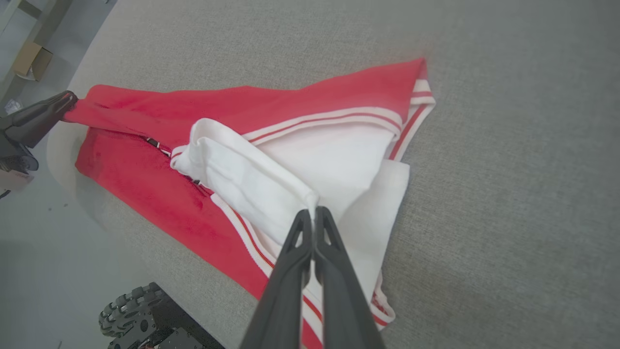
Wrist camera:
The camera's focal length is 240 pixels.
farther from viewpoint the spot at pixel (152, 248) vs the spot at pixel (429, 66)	spot at pixel (152, 248)
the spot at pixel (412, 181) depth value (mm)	146
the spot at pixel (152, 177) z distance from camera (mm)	241
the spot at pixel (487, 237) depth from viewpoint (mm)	127
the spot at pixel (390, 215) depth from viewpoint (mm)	136
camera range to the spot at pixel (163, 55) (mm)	292
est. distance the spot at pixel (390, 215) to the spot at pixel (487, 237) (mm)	52
